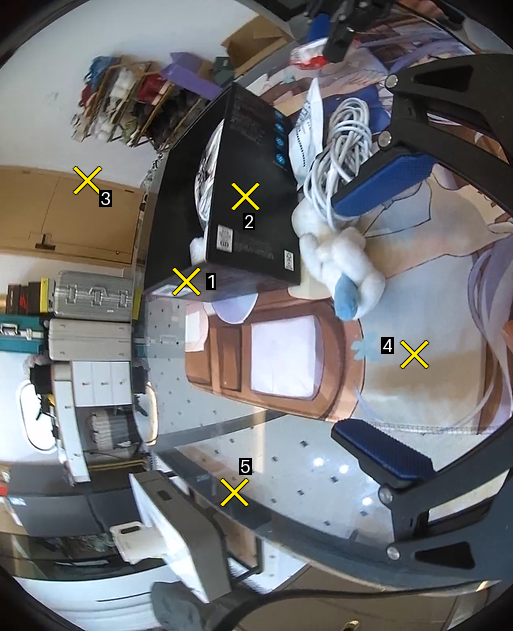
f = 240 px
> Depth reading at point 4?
110mm
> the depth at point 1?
154mm
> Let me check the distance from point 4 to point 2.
135mm
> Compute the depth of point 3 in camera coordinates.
1733mm
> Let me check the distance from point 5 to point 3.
2858mm
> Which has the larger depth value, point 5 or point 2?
point 5
